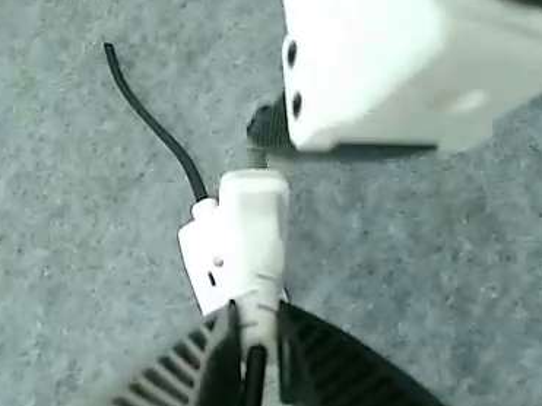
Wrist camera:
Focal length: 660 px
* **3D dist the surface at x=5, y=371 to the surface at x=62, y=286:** 44 millimeters
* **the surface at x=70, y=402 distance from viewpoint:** 287 millimeters
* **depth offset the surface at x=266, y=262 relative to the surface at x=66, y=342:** -166 millimeters
